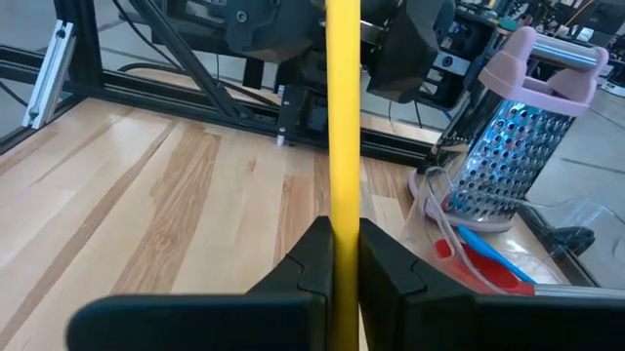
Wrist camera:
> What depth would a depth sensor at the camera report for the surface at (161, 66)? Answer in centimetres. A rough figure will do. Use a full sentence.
Along the camera's viewing axis, the surface at (161, 66) is 60cm out.
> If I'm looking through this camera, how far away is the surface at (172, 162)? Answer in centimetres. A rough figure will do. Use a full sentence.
The depth of the surface at (172, 162) is 42cm.
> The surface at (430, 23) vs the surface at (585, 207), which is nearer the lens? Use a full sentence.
When the surface at (430, 23) and the surface at (585, 207) are compared by distance to the camera, the closer is the surface at (430, 23).
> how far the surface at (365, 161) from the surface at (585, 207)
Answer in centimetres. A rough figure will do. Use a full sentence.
From the surface at (365, 161) to the surface at (585, 207) it is 31cm.
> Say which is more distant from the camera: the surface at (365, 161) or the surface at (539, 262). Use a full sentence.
In this photo, of the surface at (365, 161) and the surface at (539, 262), the more distant one is the surface at (365, 161).
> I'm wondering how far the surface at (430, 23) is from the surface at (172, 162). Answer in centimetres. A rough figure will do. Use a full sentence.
The straight-line distance between the surface at (172, 162) and the surface at (430, 23) is 36cm.
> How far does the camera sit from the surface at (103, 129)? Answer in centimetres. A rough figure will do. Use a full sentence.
From the lens, the surface at (103, 129) is about 44cm away.
